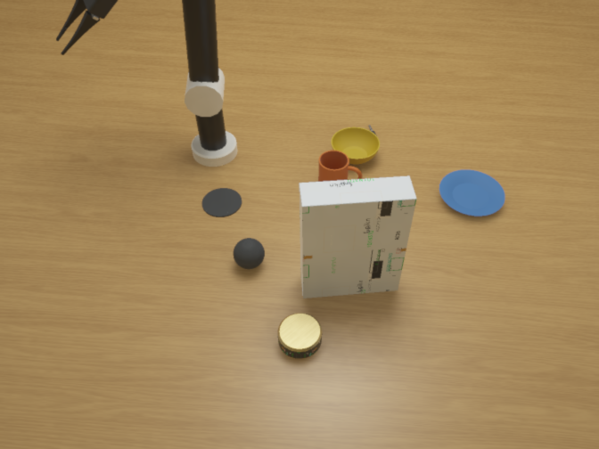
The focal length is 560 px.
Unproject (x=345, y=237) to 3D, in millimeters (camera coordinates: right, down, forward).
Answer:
(84, 24, 1022)

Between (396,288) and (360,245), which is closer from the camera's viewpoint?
(360,245)

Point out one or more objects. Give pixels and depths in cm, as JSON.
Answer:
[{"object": "coaster", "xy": [221, 202], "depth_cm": 133.8}, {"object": "bowl", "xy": [356, 144], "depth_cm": 146.9}, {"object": "plate", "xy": [471, 192], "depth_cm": 135.1}, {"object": "can", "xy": [299, 335], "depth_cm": 106.0}]

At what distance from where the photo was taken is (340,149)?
1.455 meters

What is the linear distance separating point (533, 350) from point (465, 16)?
131.6cm

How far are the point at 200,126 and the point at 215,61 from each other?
182mm

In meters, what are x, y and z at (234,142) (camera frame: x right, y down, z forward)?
(-0.164, -0.208, 1.436)

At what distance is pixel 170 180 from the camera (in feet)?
4.580

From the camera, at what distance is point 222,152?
4.626 feet

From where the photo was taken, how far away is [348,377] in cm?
103.9

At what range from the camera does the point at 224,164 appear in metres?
1.426

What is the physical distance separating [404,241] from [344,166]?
375 mm

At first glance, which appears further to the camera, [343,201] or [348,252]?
[348,252]

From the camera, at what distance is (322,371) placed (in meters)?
1.049

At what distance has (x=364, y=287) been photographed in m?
1.147

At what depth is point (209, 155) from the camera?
140.4cm

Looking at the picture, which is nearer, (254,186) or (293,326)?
(293,326)

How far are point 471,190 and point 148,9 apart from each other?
1.301 m
